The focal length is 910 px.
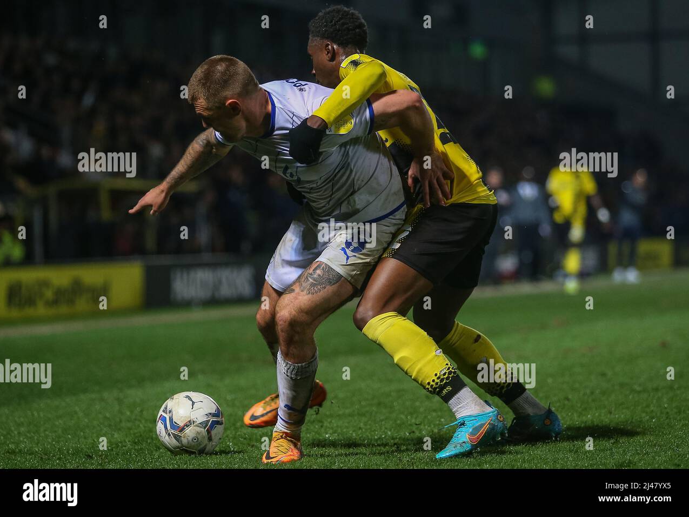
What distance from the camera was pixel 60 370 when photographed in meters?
7.95

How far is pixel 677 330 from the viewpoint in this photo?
30.8 ft

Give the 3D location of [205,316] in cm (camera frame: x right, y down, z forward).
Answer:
(-201, 83, 1306)

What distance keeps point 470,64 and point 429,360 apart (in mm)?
31049

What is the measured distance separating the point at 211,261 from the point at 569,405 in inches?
403

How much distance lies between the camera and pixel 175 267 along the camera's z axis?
48.1 ft

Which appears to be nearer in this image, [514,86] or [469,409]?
[469,409]

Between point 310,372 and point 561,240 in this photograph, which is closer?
point 310,372

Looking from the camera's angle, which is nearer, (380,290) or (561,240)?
(380,290)

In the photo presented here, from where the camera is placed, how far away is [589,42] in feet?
124

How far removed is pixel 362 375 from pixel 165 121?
11.8 meters

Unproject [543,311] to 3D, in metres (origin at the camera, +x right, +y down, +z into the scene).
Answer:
(2.76, 0.74, 12.56)

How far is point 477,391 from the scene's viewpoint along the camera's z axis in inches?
252

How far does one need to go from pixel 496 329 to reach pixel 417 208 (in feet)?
20.6

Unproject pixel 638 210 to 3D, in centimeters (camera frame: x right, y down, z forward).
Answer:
(651, -107, 2009)

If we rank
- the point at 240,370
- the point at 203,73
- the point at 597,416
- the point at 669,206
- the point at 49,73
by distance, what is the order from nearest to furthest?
the point at 203,73
the point at 597,416
the point at 240,370
the point at 49,73
the point at 669,206

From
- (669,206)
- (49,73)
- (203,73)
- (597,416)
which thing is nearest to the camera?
(203,73)

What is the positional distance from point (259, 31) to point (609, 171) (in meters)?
12.0

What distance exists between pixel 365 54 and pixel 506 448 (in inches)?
79.9

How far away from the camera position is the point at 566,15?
3754cm

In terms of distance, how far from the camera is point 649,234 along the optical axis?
90.2ft

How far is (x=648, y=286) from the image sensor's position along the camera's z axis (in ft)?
57.2

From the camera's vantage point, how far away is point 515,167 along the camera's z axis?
26284 mm
